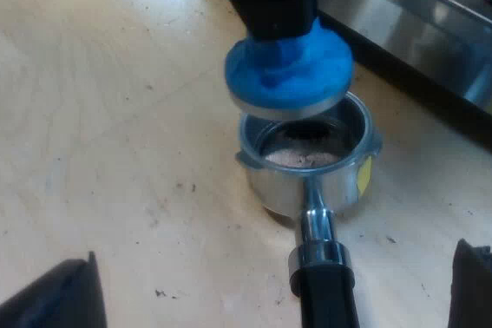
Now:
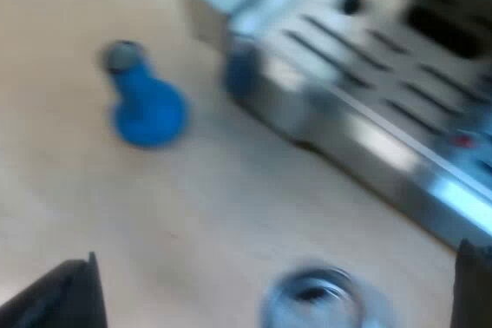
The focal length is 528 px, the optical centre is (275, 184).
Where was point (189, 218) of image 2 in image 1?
[177, 78]
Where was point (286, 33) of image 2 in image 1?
out of view
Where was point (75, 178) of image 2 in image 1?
[66, 36]
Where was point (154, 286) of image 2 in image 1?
[126, 130]
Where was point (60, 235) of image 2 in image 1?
[35, 78]
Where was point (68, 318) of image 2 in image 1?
on the gripper
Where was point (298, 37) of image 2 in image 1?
out of view
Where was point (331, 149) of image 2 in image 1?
[340, 19]
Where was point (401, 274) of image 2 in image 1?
[404, 148]
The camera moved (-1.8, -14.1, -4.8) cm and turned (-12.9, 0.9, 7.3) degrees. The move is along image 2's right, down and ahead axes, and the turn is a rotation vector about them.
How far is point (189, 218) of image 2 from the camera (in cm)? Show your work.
Same point in image 1: (177, 78)
Lens distortion: small
Corrected for the turn = (177, 78) rotated by (12.9, -0.9, -7.3) degrees = (139, -39)
Disparity in y = -39 - 218 = -257 px
Pixels from centre = -39 - 184 = -223 px
Depth = (focal length × move down - pixels from centre × move ahead) / disparity = (528 × (-14.1) - (-223) × (-4.8)) / (-257) = (-7444.8 - 1070.4) / (-257) = -8515.2 / (-257) = 33.1 cm
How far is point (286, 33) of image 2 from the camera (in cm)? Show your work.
Same point in image 1: out of view, so can't triangulate
Estimated depth ≈ 31.0 cm
